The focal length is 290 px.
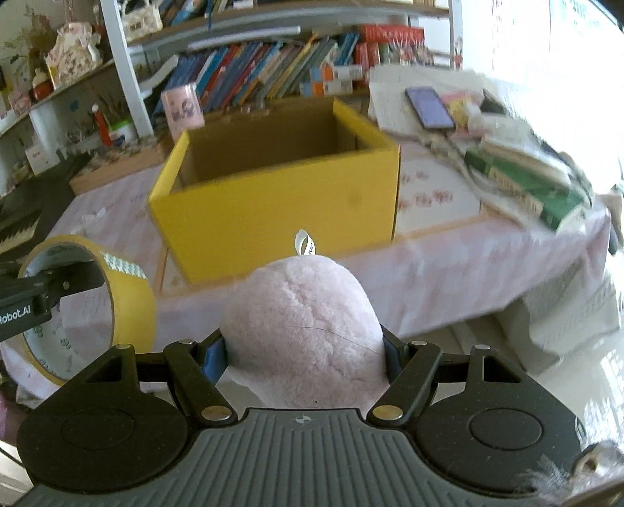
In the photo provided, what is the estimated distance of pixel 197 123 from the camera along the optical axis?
58.9cm

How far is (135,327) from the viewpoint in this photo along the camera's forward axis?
124 mm

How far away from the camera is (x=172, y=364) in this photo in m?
0.076

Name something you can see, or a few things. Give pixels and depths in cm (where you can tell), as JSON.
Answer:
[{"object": "yellow cardboard box", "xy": [273, 199], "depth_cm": 25.9}, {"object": "small white loop tag", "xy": [305, 244]}, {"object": "phone", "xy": [429, 107], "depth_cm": 53.0}, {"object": "pale pink plush toy", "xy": [300, 324], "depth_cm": 10.2}]

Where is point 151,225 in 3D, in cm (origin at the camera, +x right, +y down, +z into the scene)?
(-23.7, -5.3, 42.0)

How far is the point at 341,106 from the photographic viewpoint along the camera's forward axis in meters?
0.370

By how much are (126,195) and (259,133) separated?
327 mm

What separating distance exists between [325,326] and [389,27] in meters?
0.967

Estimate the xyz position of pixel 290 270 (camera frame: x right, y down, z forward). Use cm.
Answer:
(-0.4, 0.4, 11.6)

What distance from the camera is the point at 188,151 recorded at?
39.5 cm

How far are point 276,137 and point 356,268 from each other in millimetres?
247

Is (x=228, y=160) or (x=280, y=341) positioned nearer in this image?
(x=280, y=341)

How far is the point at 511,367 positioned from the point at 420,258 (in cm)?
25.9

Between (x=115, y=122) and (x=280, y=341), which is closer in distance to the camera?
(x=280, y=341)

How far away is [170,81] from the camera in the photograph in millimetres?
665

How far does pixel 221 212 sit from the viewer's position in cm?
25.7

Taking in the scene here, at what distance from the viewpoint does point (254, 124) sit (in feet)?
1.310

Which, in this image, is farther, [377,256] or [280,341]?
[377,256]
